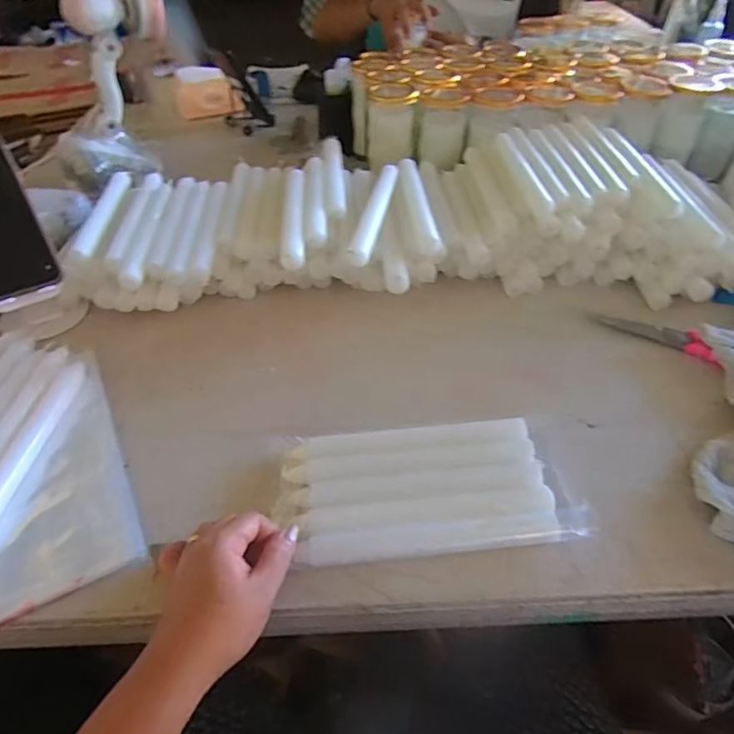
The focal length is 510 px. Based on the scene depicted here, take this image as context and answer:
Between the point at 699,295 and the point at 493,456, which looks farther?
the point at 699,295

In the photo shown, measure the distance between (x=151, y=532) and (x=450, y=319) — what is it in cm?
38.4

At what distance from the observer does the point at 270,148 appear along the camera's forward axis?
955mm

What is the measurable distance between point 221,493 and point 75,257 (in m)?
0.329

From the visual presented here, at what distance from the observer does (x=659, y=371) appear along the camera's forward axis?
1.693ft

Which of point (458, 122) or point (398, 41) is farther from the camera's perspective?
point (398, 41)

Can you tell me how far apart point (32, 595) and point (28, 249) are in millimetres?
349

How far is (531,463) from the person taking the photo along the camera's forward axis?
41.5cm

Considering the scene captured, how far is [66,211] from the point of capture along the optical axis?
698 millimetres

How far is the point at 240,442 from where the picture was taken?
1.505ft

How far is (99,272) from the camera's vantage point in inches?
21.99

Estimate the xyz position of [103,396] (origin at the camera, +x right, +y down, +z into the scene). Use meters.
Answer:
(-0.258, 0.029, 0.498)

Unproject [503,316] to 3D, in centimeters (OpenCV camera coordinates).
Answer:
(16.3, -6.0, 60.5)

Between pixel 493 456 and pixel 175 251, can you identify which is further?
pixel 175 251

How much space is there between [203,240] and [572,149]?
464 mm

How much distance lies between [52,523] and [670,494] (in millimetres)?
494

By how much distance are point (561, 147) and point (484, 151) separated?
0.097 metres

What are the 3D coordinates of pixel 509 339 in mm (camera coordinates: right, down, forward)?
(165, -32, 586)

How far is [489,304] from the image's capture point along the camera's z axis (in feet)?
2.006

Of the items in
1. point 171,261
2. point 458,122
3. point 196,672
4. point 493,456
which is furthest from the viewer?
point 458,122

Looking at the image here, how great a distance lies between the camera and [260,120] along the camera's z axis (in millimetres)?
1045

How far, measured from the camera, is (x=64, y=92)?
5.422 feet

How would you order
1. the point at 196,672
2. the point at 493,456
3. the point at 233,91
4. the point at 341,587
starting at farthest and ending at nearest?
the point at 233,91 → the point at 493,456 → the point at 341,587 → the point at 196,672
